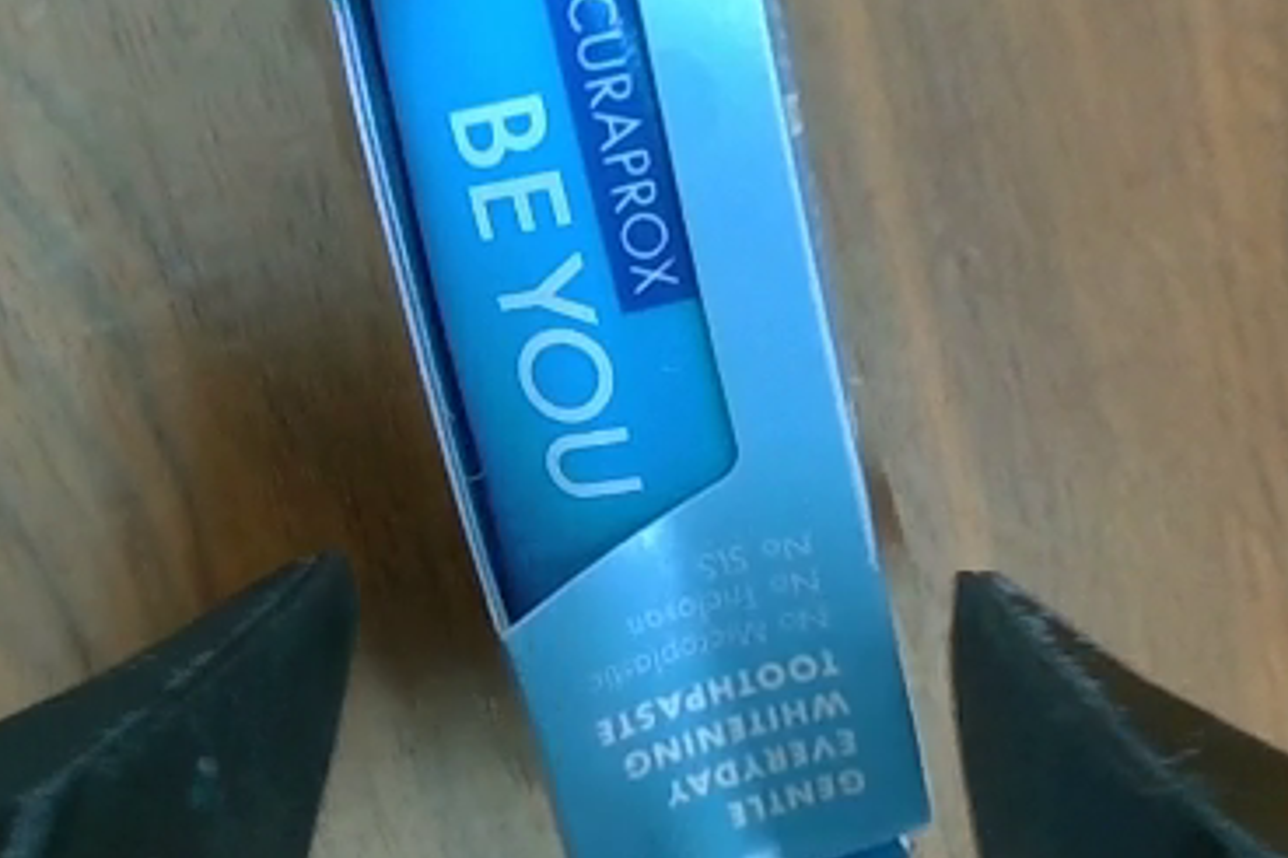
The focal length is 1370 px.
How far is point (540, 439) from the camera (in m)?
0.132
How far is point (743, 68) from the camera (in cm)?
12.5
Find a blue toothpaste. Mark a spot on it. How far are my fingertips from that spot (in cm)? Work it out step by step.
Where the fingertips would meet: at (643, 612), depth ≈ 14.8 cm
Blue toothpaste: at (505, 8), depth ≈ 12.2 cm
Ahead = object depth - fingertip depth = 12.2 - 14.8 = -2.6 cm
Right of the fingertips ≈ -1.1 cm
Down from the fingertips ≈ -5.8 cm
Straight-line distance = sqrt(ahead^2 + right^2 + down^2) = sqrt((-2.6)^2 + (-1.1)^2 + (-5.8)^2) = 6.5 cm
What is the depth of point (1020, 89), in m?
0.163
